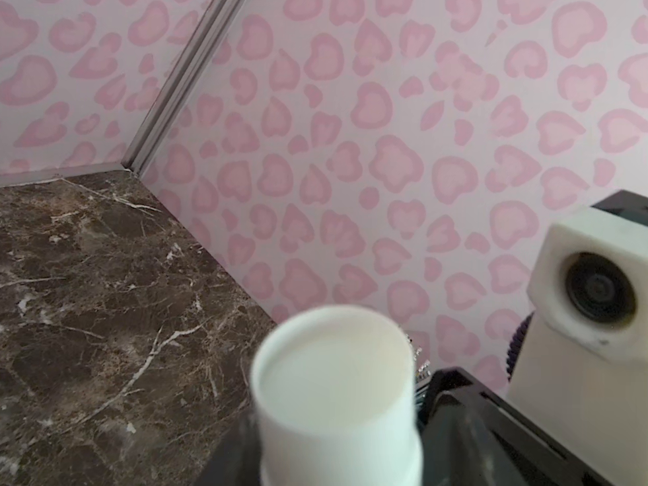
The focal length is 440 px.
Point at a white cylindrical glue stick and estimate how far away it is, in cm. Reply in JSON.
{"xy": [352, 424], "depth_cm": 6.8}
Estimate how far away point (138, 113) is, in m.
0.766
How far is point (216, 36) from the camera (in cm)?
75.8
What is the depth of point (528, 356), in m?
0.156
